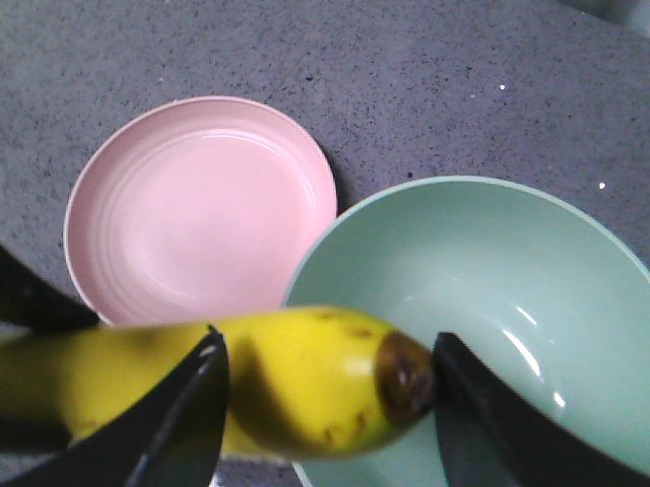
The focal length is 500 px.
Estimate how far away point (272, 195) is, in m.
0.378
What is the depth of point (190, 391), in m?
0.089
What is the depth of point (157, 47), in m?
0.458
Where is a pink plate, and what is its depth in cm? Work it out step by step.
Location: (199, 207)
Edge pixels: (65, 221), (335, 195)
Apparent size = √((335 - 65)² + (221 - 195)²) = 271 px
Physical size ≈ 19.3 cm
Depth = focal length · physical size / apparent size = 500 · 19.3 / 271 = 35.6 cm
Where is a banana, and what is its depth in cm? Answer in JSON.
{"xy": [330, 383], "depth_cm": 10.5}
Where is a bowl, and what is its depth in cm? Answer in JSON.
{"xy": [489, 261], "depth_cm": 31.6}
